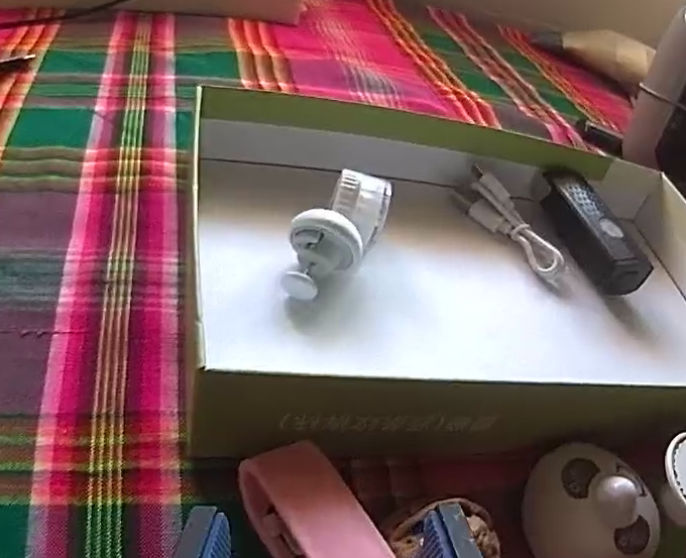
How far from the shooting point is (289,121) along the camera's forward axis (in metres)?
0.251

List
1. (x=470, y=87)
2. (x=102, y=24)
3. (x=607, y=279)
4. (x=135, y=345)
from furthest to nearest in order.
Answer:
(x=470, y=87) → (x=102, y=24) → (x=607, y=279) → (x=135, y=345)

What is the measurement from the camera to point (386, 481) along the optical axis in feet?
0.538

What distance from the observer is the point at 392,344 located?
0.203 metres

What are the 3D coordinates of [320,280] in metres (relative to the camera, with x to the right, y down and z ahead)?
(-0.008, 0.000, 0.217)

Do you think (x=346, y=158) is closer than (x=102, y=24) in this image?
Yes

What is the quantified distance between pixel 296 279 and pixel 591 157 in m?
0.175

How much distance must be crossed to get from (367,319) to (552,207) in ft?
0.408

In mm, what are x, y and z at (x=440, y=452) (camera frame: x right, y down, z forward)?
(28, 49, 170)

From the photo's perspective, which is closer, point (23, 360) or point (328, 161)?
point (23, 360)

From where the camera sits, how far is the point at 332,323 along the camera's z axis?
203mm

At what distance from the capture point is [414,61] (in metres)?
0.423

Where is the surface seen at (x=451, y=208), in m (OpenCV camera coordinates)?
(0.048, -0.032, 0.274)

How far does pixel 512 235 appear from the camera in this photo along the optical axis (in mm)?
265

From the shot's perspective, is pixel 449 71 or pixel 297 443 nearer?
pixel 297 443

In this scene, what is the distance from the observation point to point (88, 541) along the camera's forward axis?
130mm

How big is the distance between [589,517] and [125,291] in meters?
0.156

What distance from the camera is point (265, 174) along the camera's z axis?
0.257 m

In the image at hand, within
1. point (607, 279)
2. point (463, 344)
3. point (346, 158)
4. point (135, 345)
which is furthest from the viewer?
point (346, 158)

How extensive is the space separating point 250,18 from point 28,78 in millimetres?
175

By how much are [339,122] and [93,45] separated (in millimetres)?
179

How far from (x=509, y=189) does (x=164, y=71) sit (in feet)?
0.627

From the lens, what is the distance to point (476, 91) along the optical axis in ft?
1.347
